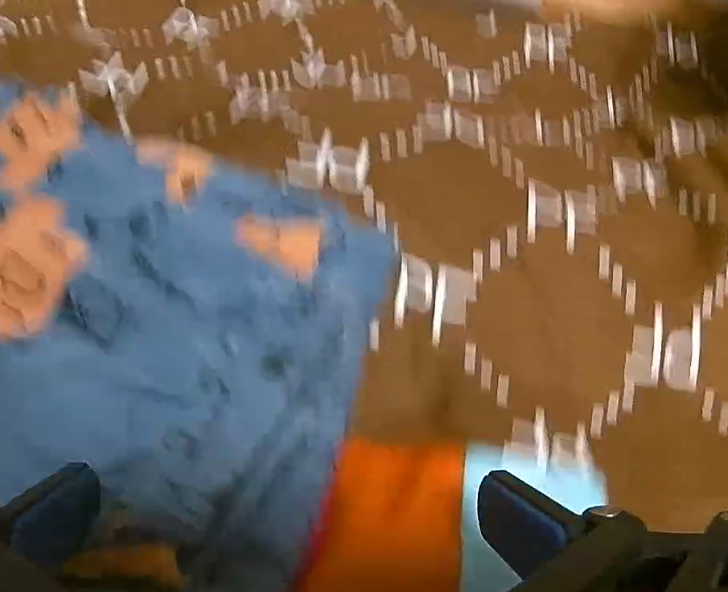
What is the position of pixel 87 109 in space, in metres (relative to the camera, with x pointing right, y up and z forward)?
(-0.146, 0.103, 0.287)

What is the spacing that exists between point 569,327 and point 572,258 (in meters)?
0.029

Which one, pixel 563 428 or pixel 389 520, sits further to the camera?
pixel 563 428

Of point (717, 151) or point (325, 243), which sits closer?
point (325, 243)

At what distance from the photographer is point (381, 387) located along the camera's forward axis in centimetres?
21.1

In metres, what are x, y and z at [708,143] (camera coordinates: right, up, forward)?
(0.195, 0.086, 0.288)

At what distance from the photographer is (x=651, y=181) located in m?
0.273

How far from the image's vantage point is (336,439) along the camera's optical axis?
6.94 inches

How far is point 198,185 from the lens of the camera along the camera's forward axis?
23.3 centimetres

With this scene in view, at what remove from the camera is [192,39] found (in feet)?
1.224

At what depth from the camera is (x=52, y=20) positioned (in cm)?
32.0

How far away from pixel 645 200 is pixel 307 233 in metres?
0.164

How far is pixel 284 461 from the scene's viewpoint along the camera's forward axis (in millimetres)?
156

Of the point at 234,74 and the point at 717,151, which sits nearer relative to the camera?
the point at 717,151

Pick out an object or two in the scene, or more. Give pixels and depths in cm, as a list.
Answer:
- pants (137, 340): 16.2 cm

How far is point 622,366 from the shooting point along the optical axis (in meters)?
0.215

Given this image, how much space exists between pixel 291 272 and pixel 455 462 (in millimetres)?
82

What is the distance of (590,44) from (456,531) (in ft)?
1.140
